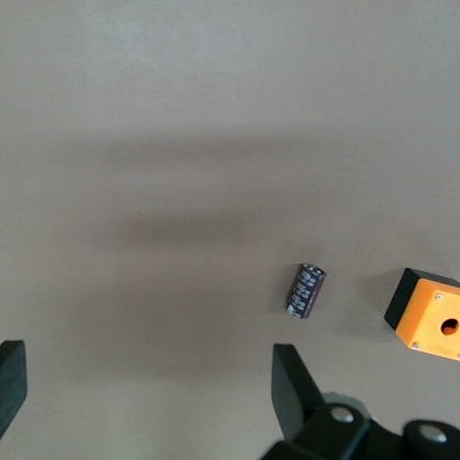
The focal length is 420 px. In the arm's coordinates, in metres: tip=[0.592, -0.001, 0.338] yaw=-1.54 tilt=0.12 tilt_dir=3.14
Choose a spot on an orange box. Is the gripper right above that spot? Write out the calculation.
Orange box: at (436, 316)
Where the gripper would land: (169, 185)
Error right in the picture ≈ 0.302 m
Error up in the picture ≈ -0.143 m
Picture right, in the arm's axes = (cos(yaw), sin(yaw)) = (cos(-1.54), sin(-1.54)) = (0.031, -1.000)
Picture up, in the arm's axes = (-sin(yaw), cos(yaw)) = (1.000, 0.031)
Move = error right * picture right + error up * picture up = 0.302 * (0.031, -1.000) + (-0.143) * (1.000, 0.031) = (-0.134, -0.306) m
New position = tip + move = (0.592, -0.001) + (-0.134, -0.306) = (0.458, -0.307) m
Distance to move = sqrt((-0.134)^2 + (-0.306)^2) = 0.334 m
Lined up (within 0.02 m)? 0.334 >= 0.02, so no
